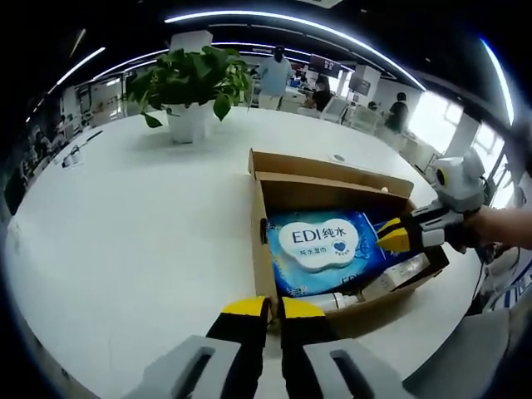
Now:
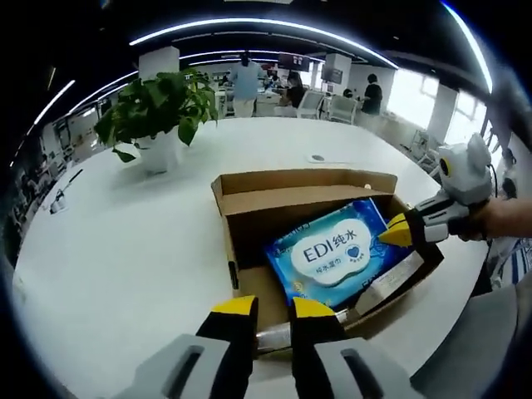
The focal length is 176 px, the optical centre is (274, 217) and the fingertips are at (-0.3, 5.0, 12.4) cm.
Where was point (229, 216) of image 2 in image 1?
[263, 181]
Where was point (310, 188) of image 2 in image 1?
[332, 181]
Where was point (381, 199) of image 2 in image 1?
[396, 202]
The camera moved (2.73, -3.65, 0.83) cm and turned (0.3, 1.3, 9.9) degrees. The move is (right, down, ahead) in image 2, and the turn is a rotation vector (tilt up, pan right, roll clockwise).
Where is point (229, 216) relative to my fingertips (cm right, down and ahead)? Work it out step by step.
Match in image 1: (263, 181)
Lens distortion: small
Without the rotation = (263, 181) rotated by (-0.3, -1.3, -9.9) degrees = (253, 185)
Parallax in y = 185 − 216 = -31 px
Pixels from centre = 185 − 217 = -32 px
Depth = (focal length × move down − pixels from centre × move ahead) ÷ parallax = (176 × (-3.65) − (-32) × 0.83) ÷ (-31) = (-642.4 − (-26.56)) ÷ (-31) = -615.84 ÷ (-31) = 19.9 cm
Right of the camera ≈ -5.3 cm
Down from the camera ≈ -0.1 cm
Offset = (right, down, depth) − fingertips = (-5.3, -0.1, 19.9) − (-0.3, 5.0, 12.4) = (-5.0, -5.1, 7.5) cm
Would the fingertips close on that exact spot? no
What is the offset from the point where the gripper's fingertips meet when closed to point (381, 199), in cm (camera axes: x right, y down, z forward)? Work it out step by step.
Match in image 1: (396, 202)
Lens distortion: too large to triangulate
Depth ≈ 26.5 cm
Right of the camera ≈ 18.8 cm
Down from the camera ≈ -3.2 cm
Offset = (right, down, depth) − fingertips = (18.8, -3.2, 26.5) − (-0.3, 5.0, 12.4) = (19.1, -8.2, 14.1) cm
Would the fingertips close on that exact spot? no
